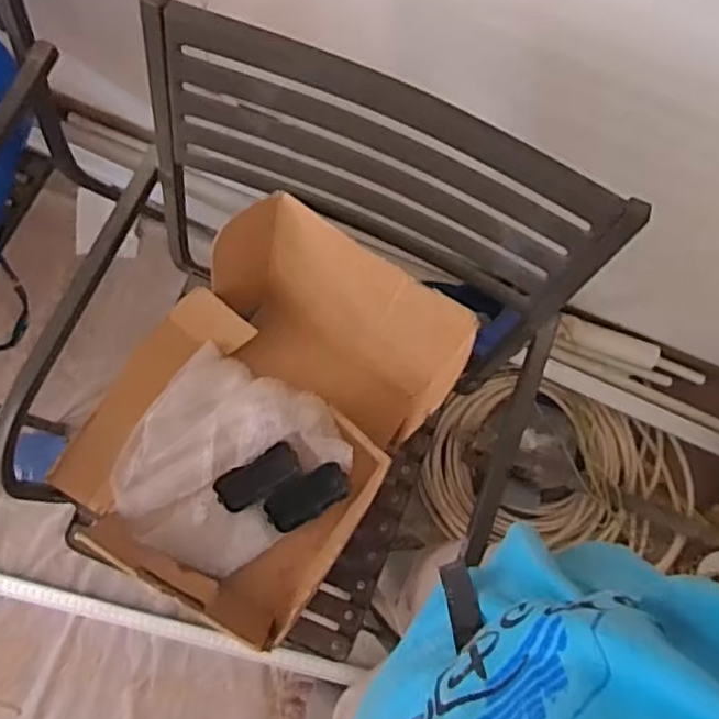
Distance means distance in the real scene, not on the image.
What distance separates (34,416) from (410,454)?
71.6 cm

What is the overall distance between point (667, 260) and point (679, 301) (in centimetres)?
8.2

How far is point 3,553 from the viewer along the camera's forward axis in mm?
1208

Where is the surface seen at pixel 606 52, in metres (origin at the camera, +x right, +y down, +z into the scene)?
(0.250, -0.312, 0.708)

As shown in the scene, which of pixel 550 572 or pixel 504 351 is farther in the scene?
pixel 504 351

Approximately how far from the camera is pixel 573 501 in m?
1.250

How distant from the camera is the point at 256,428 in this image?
0.843m

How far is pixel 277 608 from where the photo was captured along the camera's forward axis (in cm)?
82.6

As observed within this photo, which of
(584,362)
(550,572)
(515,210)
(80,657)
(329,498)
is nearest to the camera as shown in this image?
(550,572)

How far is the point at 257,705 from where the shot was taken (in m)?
1.200

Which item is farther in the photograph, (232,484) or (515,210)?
(232,484)

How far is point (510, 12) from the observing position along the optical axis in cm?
69.8

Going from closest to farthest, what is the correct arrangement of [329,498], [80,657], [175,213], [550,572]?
[550,572] < [175,213] < [329,498] < [80,657]

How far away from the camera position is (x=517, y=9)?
2.275ft

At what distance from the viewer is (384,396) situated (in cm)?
91.4

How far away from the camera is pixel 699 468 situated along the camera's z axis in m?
1.305

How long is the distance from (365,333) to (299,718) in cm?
73.9

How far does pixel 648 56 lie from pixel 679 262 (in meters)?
0.571

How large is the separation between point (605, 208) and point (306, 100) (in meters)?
0.273

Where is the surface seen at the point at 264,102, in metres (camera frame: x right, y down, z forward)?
(-0.086, -0.231, 0.613)

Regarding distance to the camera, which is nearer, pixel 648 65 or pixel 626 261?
pixel 648 65

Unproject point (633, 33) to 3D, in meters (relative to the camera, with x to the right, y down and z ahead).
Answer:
(0.267, -0.317, 0.680)

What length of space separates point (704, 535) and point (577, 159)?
83.4 centimetres
